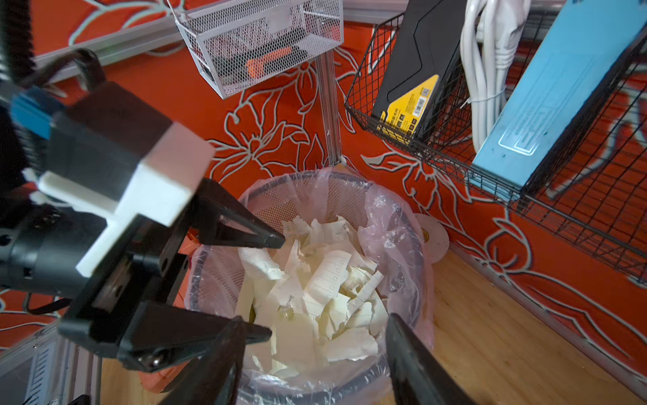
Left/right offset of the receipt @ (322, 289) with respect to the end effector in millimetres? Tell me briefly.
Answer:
About 5 mm right, I think.
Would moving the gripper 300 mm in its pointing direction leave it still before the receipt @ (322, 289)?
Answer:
no
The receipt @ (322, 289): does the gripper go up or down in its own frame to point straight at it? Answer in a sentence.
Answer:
Go down.
